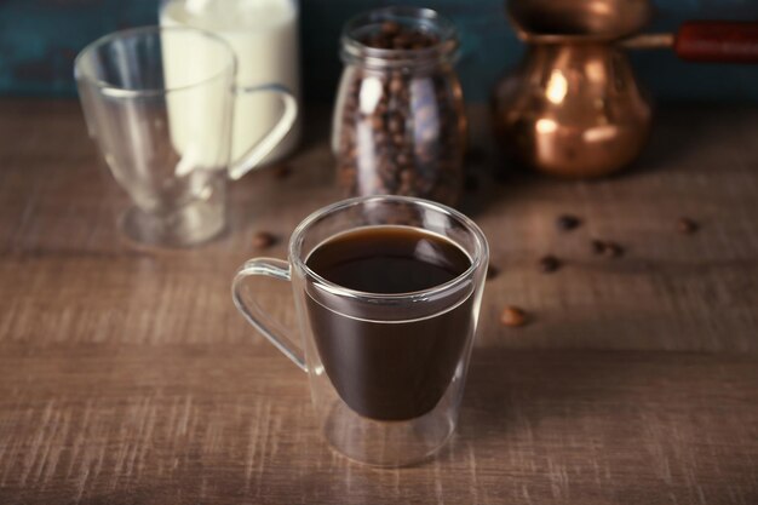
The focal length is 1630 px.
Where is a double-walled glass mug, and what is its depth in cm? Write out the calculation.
Position in the image: (377, 331)
Endpoints: (362, 198), (394, 464)
Apparent size = √((394 − 362)² + (464 − 198)²) = 268 px
Physical size ≈ 11.6 cm
Depth = focal length × physical size / apparent size = 1630 × 11.6 / 268 = 70.6 cm
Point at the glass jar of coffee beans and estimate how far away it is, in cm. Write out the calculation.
Position in the image: (400, 107)
Endpoints: (395, 7), (402, 194)
Apparent size = √((402 − 395)² + (194 − 7)²) = 187 px
Physical size ≈ 9.8 cm
Depth = focal length × physical size / apparent size = 1630 × 9.8 / 187 = 85.4 cm
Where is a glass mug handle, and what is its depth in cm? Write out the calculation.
Position in the image: (259, 313)
Endpoints: (248, 259), (303, 371)
Apparent size = √((303 − 248)² + (371 − 259)²) = 125 px
Physical size ≈ 5.5 cm
Depth = focal length × physical size / apparent size = 1630 × 5.5 / 125 = 71.7 cm
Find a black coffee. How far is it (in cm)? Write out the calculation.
Position in the image: (379, 343)
Endpoints: (384, 227), (394, 418)
Apparent size = √((394 − 384)² + (418 − 227)²) = 191 px
Physical size ≈ 8.2 cm
Depth = focal length × physical size / apparent size = 1630 × 8.2 / 191 = 70.0 cm
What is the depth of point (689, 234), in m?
0.864
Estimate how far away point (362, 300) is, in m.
0.660
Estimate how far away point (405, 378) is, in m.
0.688
